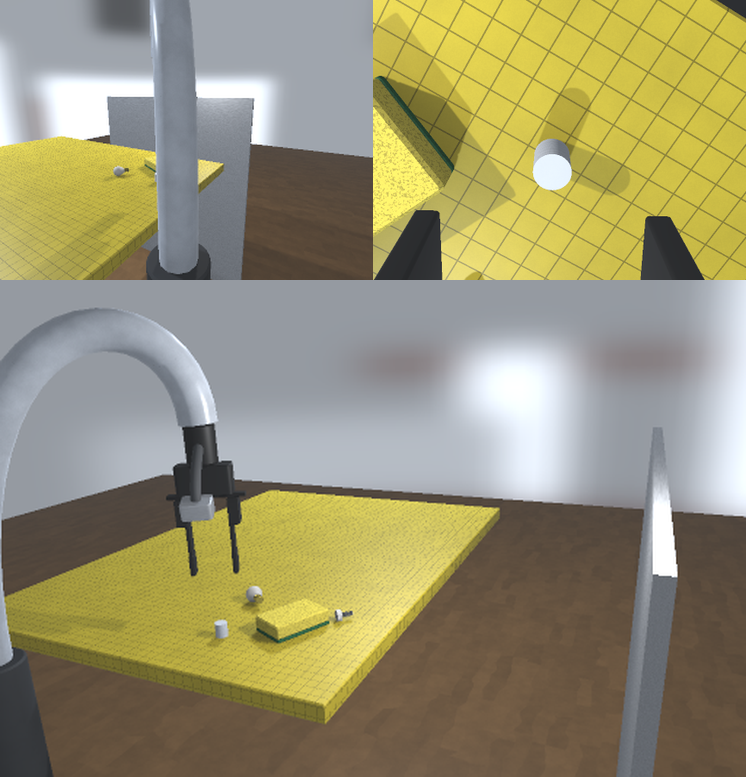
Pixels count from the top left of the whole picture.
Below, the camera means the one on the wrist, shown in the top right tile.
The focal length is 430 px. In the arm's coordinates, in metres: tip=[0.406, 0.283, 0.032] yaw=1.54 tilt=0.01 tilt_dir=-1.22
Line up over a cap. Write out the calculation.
Cap: at (552, 164)
Spot straight below the gripper: (544, 125)
Gap right in the image ≈ 0.004 m
Gap up in the image ≈ -0.013 m
Image right, in the arm's axes = (cos(yaw), sin(yaw)) = (cos(1.54), sin(1.54)) = (0.031, 1.000)
Image up, in the arm's axes = (-sin(yaw), cos(yaw)) = (-1.000, 0.031)
Move = gap right * image right + gap up * image up = 0.004 * (0.031, 1.000) + (-0.013) * (-1.000, 0.031) = (0.013, 0.004) m
New position = tip + move = (0.406, 0.283) + (0.013, 0.004) = (0.419, 0.287) m
Length of the move = sqrt(0.013^2 + 0.004^2) = 0.014 m
Lined up to begin with (within 0.02 m)? 0.014 < 0.02, so yes
